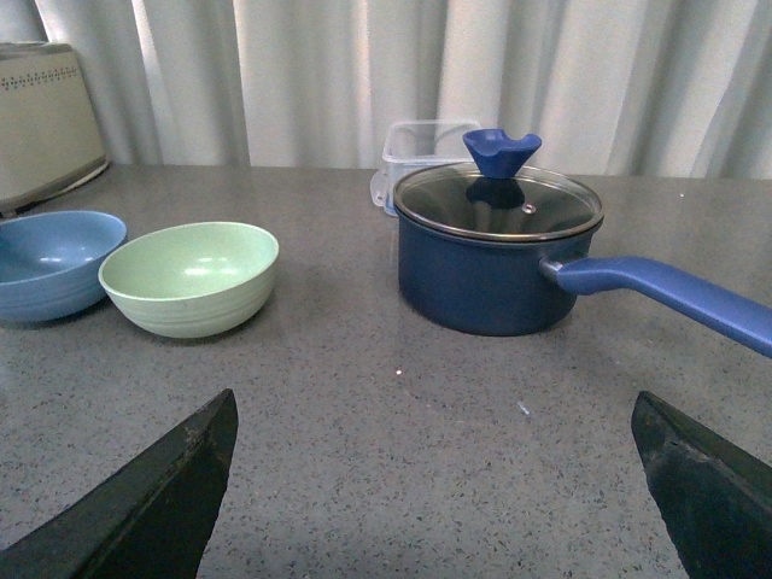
(1) Are you pointing at the blue handle @ (499, 156) closely enough that the miss is under 2 inches? Answer yes or no.
Solution: no
(2) Along the gripper's forward direction, how far do the fingertips have left to the blue handle @ (499, 156)? Use a full sentence.
Solution: Projected onto the approach axis, the distance from the fingertips to the blue handle @ (499, 156) comes to 11.6 inches.
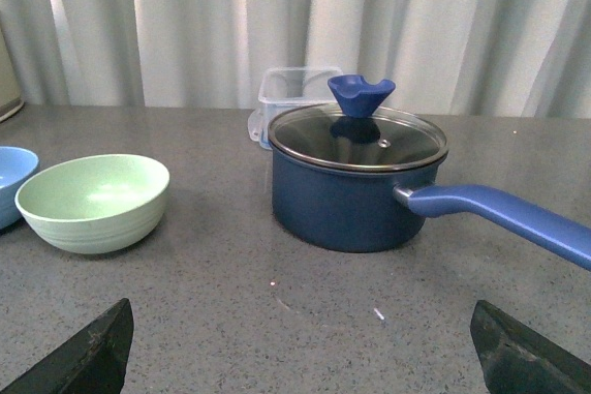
(3) Are you pointing at the blue handle @ (358, 96) closely enough that the miss is under 1 inch? Answer yes or no.
Solution: no
(4) Along the gripper's forward direction, how far do the fingertips have left to the blue handle @ (358, 96)? Use a full sentence.
Solution: Projected onto the approach axis, the distance from the fingertips to the blue handle @ (358, 96) comes to 11.5 inches.
